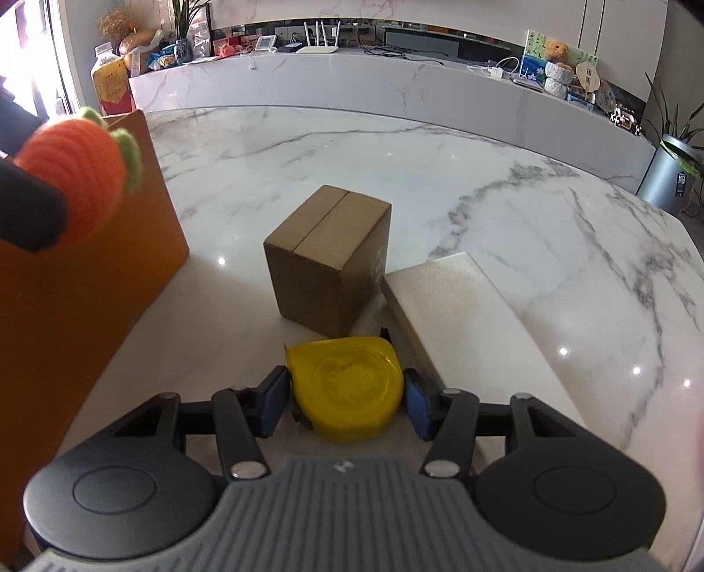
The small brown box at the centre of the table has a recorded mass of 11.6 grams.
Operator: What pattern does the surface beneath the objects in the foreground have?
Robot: The surface has a white marble pattern with grey veins.
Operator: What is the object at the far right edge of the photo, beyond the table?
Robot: It is a potted plant with long, narrow leaves in a grey pot.
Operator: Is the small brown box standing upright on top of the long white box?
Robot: No, the small brown box stands on the table beside the white one.
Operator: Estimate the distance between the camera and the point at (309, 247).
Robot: ~14.6 centimeters
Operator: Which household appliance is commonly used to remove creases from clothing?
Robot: An iron
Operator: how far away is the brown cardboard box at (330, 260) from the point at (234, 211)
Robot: ~15.7 centimeters
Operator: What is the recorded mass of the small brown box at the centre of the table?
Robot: 11.6 grams
